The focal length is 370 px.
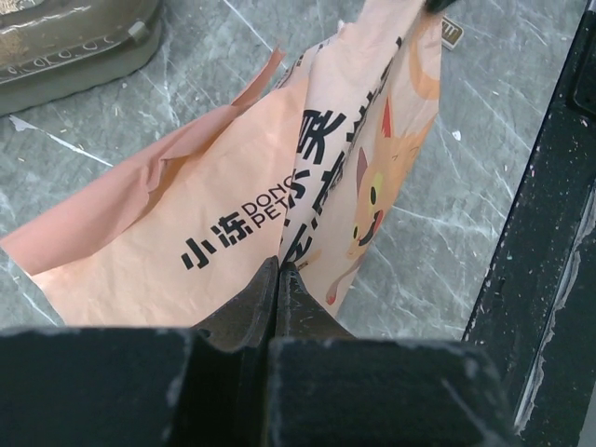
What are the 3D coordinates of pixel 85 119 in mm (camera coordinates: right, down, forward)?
(-182, -91, 311)

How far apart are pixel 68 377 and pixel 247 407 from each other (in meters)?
0.03

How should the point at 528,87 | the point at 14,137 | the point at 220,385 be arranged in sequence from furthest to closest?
the point at 528,87 → the point at 14,137 → the point at 220,385

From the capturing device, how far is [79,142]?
1.007 ft

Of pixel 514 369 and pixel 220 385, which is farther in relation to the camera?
pixel 514 369

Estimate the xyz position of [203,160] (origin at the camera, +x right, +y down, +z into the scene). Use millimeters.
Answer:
(-46, -32, 180)

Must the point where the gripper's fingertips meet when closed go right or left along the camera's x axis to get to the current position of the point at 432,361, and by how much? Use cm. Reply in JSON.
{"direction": "right", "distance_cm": 1.8}

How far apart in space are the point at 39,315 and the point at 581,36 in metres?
0.57

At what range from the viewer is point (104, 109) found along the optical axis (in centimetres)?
31.4

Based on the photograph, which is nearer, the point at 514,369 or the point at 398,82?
the point at 398,82

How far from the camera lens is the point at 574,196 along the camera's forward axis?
1.114ft

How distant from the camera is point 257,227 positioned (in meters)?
0.17

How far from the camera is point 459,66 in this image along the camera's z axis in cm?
35.4

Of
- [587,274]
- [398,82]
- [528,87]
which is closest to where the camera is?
[398,82]

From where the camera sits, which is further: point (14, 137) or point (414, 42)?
point (14, 137)

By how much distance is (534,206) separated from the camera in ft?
1.10

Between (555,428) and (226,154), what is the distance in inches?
13.49

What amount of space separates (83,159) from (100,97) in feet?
0.19

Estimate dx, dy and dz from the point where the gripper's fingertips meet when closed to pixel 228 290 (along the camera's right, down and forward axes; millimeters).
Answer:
(-23, 10, 6)

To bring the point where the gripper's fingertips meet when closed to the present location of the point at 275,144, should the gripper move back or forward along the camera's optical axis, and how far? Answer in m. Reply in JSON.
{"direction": "forward", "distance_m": 0.035}

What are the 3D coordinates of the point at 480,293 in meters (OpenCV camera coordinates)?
(0.161, 0.059, 0.317)

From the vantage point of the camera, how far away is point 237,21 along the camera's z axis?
0.34 meters

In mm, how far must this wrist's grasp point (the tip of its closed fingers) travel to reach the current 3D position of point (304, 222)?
22

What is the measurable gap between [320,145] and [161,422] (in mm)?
122

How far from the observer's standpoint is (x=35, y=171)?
29.9cm

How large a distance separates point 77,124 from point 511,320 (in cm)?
41.1

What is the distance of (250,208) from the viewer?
0.17m
